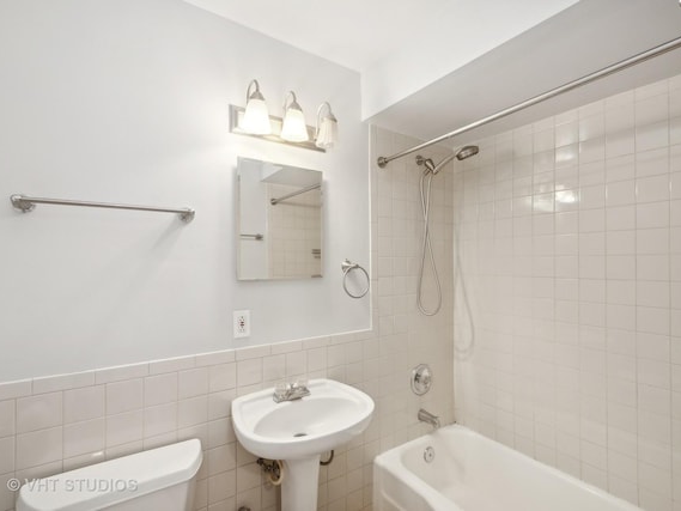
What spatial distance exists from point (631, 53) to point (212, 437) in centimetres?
229

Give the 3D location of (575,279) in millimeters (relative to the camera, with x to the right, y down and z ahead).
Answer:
(1244, 127, 1742)

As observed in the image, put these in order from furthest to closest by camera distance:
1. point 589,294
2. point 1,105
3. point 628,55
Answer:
point 589,294 > point 628,55 > point 1,105

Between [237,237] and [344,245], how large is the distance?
1.89 ft

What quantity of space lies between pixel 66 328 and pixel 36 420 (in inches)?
11.7

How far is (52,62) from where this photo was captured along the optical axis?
1159 mm

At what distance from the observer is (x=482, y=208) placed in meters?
2.18

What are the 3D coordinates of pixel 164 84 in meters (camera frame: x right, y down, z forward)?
(-0.69, -0.68, 1.34)

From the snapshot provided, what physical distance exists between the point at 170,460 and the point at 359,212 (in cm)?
137

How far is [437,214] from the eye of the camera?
2237 mm

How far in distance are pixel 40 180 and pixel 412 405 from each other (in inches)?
81.6

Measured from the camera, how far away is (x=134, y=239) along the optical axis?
4.17 ft

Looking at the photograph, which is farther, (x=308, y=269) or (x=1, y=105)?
(x=308, y=269)

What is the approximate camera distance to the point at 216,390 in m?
1.41

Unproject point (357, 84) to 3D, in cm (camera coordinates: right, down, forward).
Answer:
(10, -96, 187)

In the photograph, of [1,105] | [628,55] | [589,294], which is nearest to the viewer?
[1,105]

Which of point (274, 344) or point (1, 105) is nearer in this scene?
point (1, 105)

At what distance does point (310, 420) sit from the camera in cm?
152

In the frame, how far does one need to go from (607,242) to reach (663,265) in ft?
0.76

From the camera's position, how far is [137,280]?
127 centimetres

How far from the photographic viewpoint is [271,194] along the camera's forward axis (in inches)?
62.1

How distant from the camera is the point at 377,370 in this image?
6.25 feet

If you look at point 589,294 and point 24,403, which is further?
point 589,294
